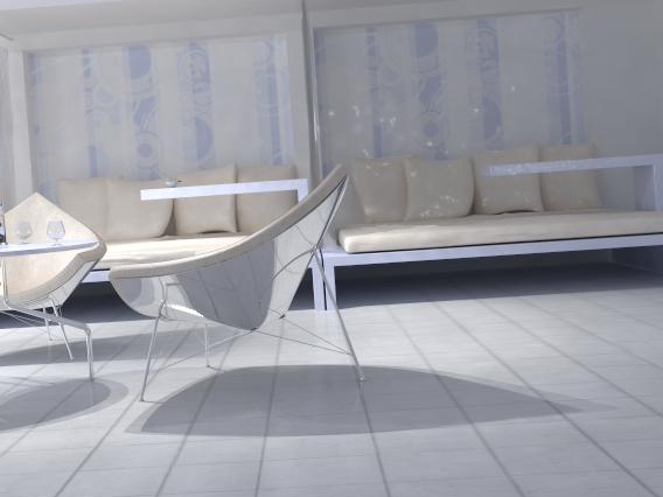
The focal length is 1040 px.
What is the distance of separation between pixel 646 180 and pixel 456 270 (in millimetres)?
1622

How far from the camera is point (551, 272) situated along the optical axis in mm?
7224

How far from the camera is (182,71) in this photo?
7887 millimetres

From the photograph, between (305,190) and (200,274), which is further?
(305,190)

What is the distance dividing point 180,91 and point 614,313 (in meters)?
4.12

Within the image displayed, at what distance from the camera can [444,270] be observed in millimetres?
7821

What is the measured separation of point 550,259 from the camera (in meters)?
7.83

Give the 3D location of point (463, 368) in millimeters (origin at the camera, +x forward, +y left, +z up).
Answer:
(3763, -471, -427)

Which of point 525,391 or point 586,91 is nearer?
point 525,391

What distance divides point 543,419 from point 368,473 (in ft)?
2.20

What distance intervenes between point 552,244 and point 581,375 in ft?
7.71

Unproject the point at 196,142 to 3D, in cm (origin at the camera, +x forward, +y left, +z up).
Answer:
(792, 104, 82)

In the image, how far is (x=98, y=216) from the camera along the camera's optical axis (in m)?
7.62

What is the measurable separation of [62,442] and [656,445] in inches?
62.7

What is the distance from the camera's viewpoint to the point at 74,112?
25.8 feet

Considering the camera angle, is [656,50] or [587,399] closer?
[587,399]

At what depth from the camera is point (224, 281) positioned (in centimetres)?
334

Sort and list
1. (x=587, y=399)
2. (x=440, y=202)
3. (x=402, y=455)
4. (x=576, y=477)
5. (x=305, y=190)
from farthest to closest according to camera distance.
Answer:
(x=440, y=202)
(x=305, y=190)
(x=587, y=399)
(x=402, y=455)
(x=576, y=477)

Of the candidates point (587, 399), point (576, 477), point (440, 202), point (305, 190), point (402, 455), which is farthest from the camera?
point (440, 202)

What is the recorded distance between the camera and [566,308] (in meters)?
5.25

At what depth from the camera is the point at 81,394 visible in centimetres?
365

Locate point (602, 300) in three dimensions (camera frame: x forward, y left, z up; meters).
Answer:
(5.49, -1.40, -0.27)

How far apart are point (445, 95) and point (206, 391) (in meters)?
4.84
